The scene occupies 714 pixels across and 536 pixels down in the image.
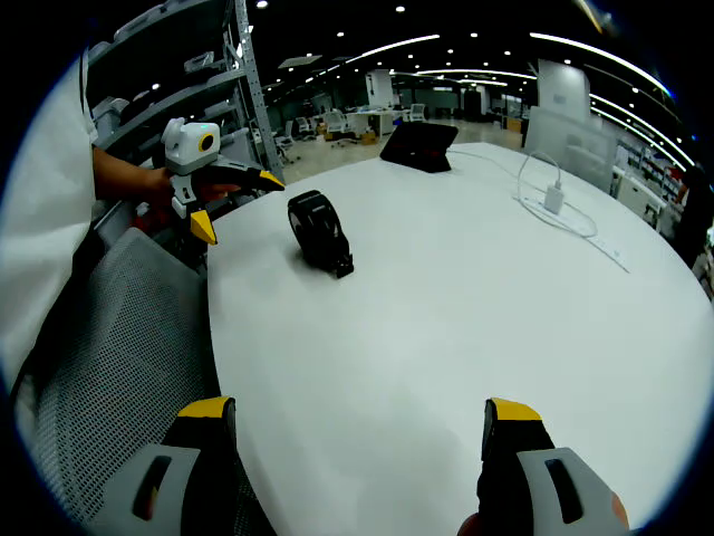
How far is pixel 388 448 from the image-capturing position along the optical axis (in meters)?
0.14

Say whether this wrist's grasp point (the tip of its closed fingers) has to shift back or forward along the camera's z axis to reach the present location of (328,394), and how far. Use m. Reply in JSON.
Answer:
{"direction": "forward", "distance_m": 0.048}

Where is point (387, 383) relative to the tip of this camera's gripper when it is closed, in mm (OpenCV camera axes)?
(17, 17, 49)

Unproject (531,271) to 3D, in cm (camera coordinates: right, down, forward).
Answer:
(20.7, -1.4, 23.2)

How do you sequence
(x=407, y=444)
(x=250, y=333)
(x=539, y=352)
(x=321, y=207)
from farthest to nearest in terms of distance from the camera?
1. (x=321, y=207)
2. (x=250, y=333)
3. (x=539, y=352)
4. (x=407, y=444)

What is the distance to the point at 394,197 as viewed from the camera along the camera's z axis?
0.39m

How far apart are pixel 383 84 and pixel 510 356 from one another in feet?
18.03

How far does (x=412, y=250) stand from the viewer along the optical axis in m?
0.28

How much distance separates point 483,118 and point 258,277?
20.073 feet

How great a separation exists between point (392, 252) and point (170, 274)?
1.044 feet

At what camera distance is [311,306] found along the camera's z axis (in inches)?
9.53

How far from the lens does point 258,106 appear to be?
0.72 meters

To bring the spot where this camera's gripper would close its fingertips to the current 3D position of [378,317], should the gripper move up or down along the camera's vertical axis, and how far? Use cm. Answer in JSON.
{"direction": "up", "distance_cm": 2.9}

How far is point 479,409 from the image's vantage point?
146 millimetres

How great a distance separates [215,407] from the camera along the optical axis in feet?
0.28

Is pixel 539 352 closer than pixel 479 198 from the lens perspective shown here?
Yes

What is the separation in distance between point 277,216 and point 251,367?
12.02 inches

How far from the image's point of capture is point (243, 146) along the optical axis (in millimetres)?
990

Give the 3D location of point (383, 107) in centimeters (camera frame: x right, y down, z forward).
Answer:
(45.0, -351.2, 375.8)

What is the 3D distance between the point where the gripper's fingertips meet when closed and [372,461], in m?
0.06

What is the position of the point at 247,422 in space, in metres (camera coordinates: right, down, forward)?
(-0.096, 0.118, 0.158)

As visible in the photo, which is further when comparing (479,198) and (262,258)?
(479,198)

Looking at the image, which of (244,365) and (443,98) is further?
(443,98)

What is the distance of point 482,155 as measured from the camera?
0.56 meters

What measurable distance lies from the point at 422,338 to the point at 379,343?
0.04 metres

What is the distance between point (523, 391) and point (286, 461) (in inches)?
7.70

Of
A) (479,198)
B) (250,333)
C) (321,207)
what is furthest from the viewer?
(479,198)
